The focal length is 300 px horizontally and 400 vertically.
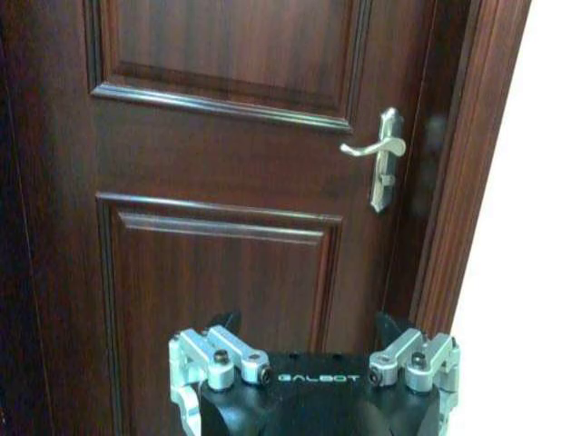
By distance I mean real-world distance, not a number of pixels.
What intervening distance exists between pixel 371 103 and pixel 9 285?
25.60 inches

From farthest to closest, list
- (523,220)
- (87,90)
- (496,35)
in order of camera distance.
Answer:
(523,220) → (87,90) → (496,35)

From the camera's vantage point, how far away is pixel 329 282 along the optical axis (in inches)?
23.92

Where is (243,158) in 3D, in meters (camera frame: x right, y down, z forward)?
(-0.090, -0.083, 0.526)

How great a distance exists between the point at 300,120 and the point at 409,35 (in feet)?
0.72

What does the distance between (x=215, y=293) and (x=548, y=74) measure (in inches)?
25.10

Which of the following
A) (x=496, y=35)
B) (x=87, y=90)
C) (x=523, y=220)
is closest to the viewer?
(x=496, y=35)

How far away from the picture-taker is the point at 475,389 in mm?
597

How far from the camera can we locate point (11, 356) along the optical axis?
0.49 meters

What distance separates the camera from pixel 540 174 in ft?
1.66

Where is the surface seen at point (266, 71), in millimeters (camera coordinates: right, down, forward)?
(-48, -190, 499)

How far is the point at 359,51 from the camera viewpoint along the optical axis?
0.51m

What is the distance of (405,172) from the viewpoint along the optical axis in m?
0.56

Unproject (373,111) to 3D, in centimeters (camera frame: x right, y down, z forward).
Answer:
(14.4, -15.0, 53.7)

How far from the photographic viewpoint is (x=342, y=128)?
21.13 inches

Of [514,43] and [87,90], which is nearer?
[514,43]

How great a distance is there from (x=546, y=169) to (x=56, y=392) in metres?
0.97

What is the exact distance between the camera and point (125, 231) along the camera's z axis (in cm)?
52.7

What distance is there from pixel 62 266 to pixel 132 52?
0.31 meters

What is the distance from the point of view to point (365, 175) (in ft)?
1.84

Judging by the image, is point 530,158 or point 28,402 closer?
point 530,158

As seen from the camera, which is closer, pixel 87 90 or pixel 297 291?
pixel 87 90

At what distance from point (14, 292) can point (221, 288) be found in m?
0.33
